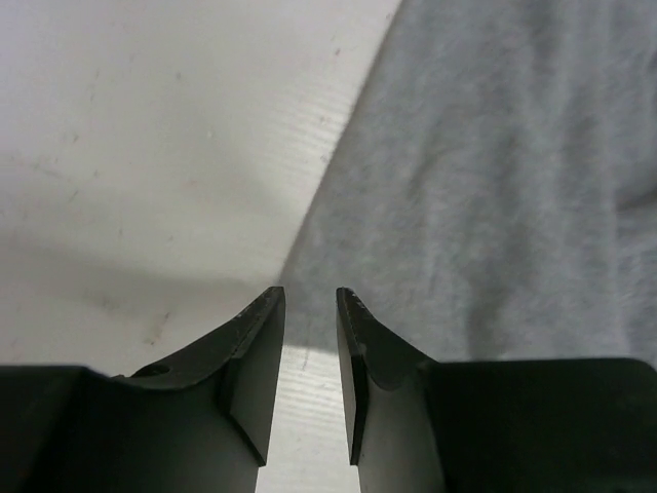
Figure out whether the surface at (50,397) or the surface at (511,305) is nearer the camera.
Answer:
surface at (50,397)
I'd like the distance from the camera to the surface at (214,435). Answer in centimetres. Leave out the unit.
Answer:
6.3
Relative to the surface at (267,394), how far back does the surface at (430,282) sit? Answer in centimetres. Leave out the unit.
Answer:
9.1
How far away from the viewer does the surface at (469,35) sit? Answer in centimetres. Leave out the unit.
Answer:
18.6
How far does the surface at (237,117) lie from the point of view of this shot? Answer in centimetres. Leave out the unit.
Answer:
16.7
